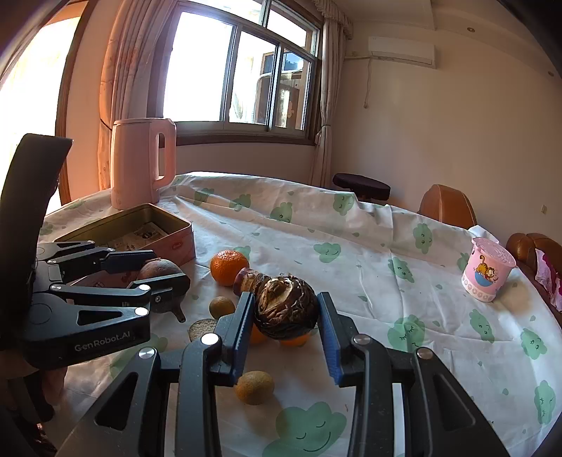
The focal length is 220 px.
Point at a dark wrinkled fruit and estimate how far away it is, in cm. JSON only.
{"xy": [286, 307], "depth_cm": 10.1}
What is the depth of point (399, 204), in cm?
218.2
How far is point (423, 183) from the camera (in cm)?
193.5
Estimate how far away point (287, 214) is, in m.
0.426
